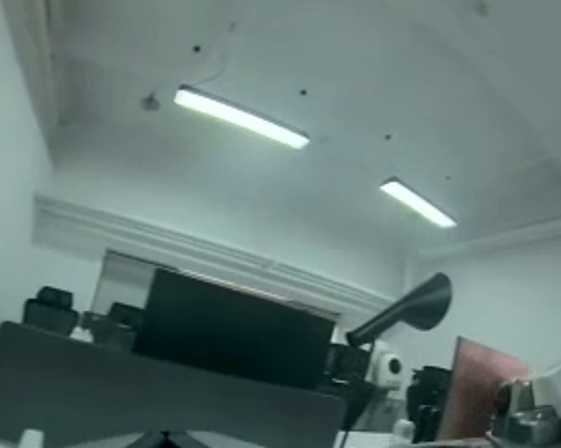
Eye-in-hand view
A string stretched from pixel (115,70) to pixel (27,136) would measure 1.2 m.
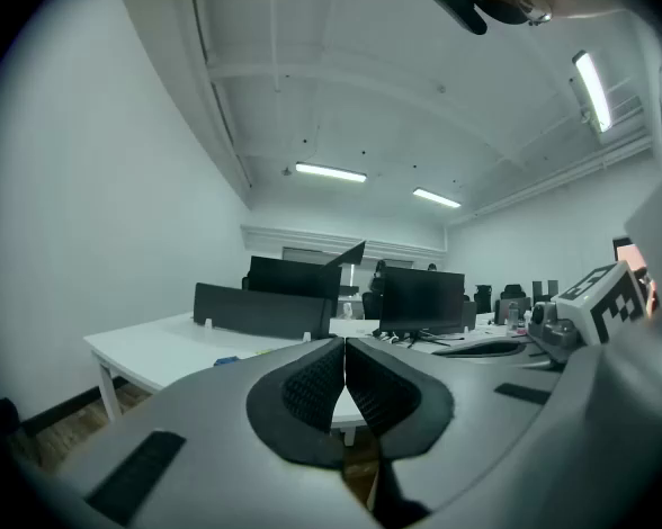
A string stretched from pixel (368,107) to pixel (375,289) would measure 2.6 m.
